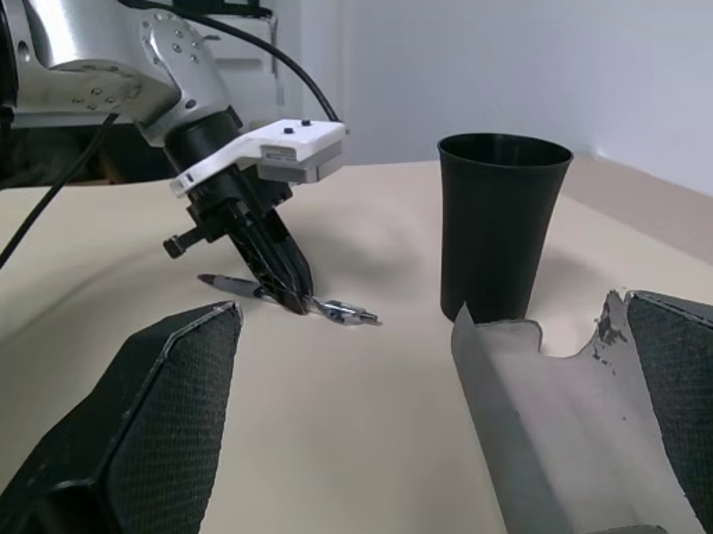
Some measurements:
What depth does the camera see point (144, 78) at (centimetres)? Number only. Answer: 31.7
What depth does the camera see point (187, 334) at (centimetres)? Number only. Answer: 7.8
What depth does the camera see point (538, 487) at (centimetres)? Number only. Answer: 20.8
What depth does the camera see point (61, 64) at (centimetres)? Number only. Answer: 28.8
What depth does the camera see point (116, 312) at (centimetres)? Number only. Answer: 36.3
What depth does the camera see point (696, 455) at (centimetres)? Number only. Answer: 7.5
